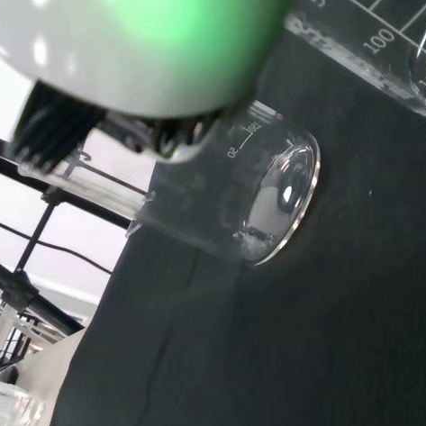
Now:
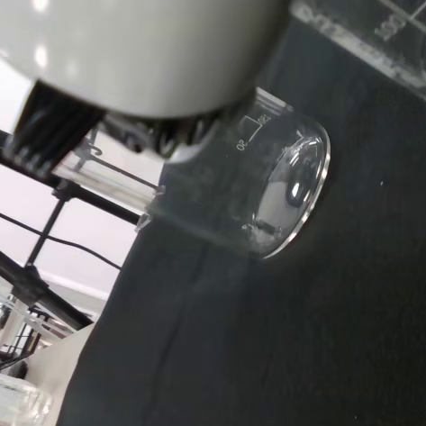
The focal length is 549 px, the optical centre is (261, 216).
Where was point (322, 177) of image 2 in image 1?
[313, 185]
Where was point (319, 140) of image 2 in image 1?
[309, 148]
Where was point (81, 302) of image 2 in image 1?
[71, 306]
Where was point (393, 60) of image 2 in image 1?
[381, 73]
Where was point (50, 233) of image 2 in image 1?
[40, 238]
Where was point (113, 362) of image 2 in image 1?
[103, 368]
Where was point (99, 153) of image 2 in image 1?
[88, 159]
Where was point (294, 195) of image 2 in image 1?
[285, 201]
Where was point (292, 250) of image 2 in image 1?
[283, 257]
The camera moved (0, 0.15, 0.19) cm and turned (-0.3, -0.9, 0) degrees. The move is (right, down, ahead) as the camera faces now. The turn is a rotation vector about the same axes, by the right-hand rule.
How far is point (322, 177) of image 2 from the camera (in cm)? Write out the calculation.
Match in image 1: (313, 185)
Lens distortion: small
Without the rotation = (313, 185) rotated by (0.3, 0.9, 0) degrees = (322, 182)
Disparity in y = 182 - 177 = 5 px, too small to triangulate
Depth ≈ 20.5 cm
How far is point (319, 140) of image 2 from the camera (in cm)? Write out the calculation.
Match in image 1: (309, 148)
Lens distortion: small
Without the rotation = (309, 148) rotated by (0.3, 0.9, 0) degrees = (318, 145)
Disparity in y = 145 - 140 = 5 px, too small to triangulate
Depth ≈ 21.8 cm
